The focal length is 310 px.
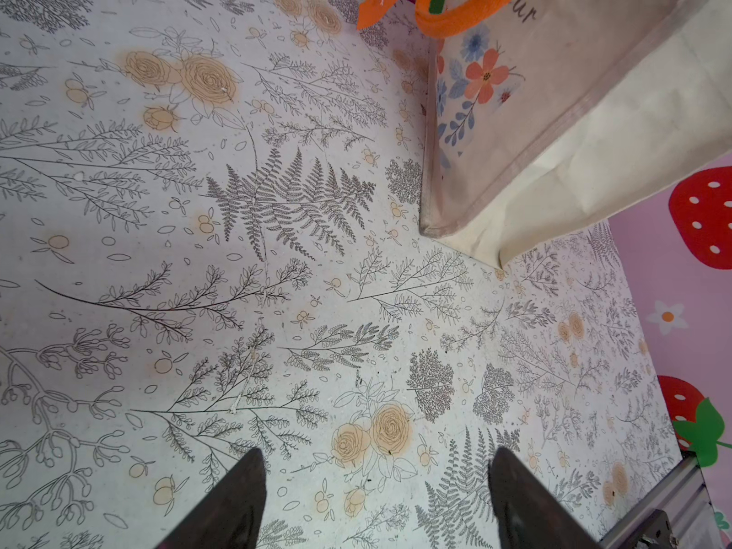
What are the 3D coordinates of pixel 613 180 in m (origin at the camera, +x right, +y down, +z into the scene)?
(0.227, -0.081, 0.270)

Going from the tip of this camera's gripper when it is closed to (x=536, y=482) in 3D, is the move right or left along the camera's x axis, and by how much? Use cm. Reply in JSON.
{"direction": "right", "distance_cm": 3.7}

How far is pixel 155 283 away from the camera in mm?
211

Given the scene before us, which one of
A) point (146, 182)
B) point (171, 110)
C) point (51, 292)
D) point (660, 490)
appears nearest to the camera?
point (51, 292)

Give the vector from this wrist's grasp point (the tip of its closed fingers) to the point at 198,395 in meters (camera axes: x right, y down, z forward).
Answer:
(-0.113, 0.020, 0.110)

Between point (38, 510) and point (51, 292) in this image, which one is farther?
point (51, 292)

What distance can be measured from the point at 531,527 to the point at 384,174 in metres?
0.311

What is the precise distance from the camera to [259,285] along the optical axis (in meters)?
0.241

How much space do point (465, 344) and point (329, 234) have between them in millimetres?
181

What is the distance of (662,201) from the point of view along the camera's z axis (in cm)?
56.5

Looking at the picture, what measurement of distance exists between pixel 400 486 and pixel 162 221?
26.1cm

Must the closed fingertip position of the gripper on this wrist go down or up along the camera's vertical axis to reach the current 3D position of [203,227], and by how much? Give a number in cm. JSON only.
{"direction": "up", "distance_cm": 8.6}

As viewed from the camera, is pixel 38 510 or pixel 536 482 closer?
pixel 536 482

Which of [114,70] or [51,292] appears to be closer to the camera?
[51,292]

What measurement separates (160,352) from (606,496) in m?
0.515

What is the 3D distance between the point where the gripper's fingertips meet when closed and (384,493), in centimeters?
18.3

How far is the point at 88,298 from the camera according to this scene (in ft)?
0.634

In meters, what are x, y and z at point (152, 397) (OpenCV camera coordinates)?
(-0.129, 0.070, 0.193)

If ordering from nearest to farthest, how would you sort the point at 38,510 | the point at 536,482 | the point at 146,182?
the point at 536,482, the point at 38,510, the point at 146,182

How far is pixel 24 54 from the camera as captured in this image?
21.6 cm

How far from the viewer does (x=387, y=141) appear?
351 mm

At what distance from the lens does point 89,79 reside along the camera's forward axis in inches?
9.02

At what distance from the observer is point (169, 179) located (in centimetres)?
23.4

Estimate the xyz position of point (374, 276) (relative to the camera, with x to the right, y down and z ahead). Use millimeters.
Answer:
(9, 2, 293)

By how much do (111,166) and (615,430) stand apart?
2.064ft

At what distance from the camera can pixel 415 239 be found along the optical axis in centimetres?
33.1

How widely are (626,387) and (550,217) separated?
1.128 feet
